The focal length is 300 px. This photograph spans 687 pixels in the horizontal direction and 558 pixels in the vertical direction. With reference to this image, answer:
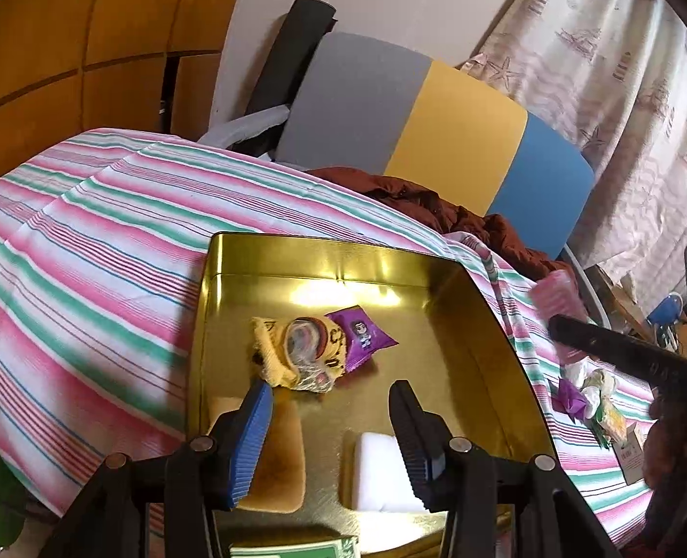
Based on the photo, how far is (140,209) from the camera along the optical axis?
31.1cm

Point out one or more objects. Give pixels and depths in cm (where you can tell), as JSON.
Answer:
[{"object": "patterned curtain", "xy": [630, 88]}, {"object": "rumpled brown garment", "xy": [434, 209], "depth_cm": 70.7}, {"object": "striped cloth", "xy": [68, 258]}]

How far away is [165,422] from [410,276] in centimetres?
28.4

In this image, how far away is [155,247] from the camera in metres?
0.277

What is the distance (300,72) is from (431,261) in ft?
3.114

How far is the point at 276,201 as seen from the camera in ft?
1.331

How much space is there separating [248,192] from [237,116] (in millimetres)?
1102

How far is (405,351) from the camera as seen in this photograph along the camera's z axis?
281mm

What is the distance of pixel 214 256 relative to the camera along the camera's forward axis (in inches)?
9.78

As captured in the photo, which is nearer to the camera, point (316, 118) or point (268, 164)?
point (268, 164)

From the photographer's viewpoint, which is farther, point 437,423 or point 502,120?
point 502,120

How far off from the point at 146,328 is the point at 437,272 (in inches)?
12.12

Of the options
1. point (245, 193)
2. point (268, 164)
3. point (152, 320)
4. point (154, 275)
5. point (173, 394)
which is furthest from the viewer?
point (268, 164)

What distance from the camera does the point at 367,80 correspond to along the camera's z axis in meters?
0.823

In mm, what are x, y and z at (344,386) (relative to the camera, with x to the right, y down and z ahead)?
(1, 87, 233)

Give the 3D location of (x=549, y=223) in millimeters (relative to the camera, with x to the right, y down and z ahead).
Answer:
(758, -223, 909)

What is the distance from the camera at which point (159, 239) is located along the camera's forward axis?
11.28 inches

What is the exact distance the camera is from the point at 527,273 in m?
0.624
